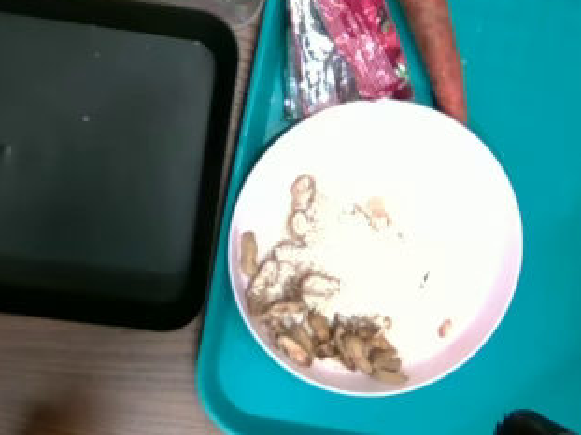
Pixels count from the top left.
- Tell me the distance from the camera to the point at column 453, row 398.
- about 0.432 meters
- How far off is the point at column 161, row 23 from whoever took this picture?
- about 0.363 meters
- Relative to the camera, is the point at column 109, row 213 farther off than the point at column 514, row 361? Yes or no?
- no
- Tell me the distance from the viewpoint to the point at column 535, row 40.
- about 0.417 meters
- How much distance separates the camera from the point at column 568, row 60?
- about 0.423 meters
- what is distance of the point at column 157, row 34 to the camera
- about 0.368 meters
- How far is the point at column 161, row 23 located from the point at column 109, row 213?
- about 0.122 meters
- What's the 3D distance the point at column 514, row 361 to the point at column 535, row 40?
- about 0.215 meters
